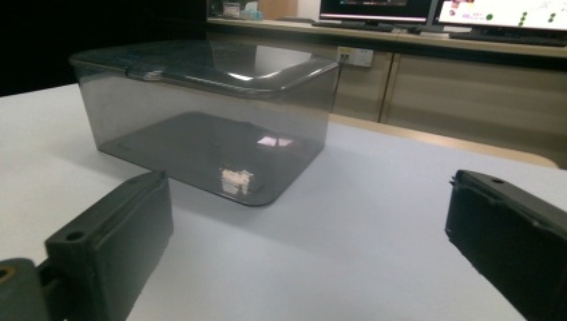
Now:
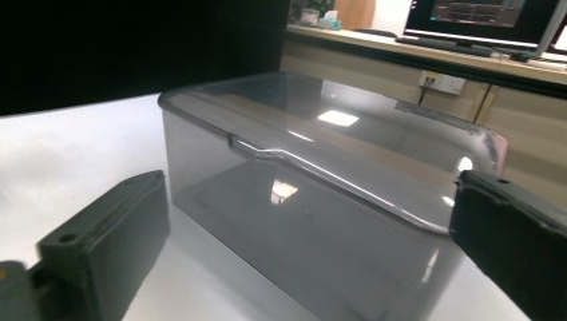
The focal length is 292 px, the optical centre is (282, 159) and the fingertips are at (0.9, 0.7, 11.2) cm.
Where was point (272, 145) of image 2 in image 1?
[156, 70]
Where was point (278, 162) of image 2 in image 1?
[162, 82]
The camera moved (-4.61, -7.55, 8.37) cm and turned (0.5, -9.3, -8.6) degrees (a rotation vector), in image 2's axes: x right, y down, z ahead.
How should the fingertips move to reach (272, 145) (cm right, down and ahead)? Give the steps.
Same point in image 1: (156, 70)
Lens distortion: small
Corrected for the turn = (156, 70) rotated by (-0.5, 9.3, 8.6) degrees = (223, 64)
Shift in y = 64 - 145 = -81 px
Pixels from centre = 64 - 159 = -95 px
Depth = (focal length × move down - pixels from centre × move ahead) / shift = (292 × (-7.55) - (-95) × 8.37) / (-81) = (-2204.6 - (-795.15)) / (-81) = -1409.45 / (-81) = 17.4 cm
Right of the camera = (x - centre x) × depth / focal length = (272 - 282) × 17.4 / 292 = -0.6 cm
Down from the camera = (y - centre y) × depth / focal length = (145 - 159) × 17.4 / 292 = -0.8 cm
From the fingertips = (right, down, depth) - fingertips = (-0.6, -0.8, 17.4) - (0.9, 0.7, 11.2) = (-1.5, -1.5, 6.2) cm
Would closing now pinch that exact spot? no
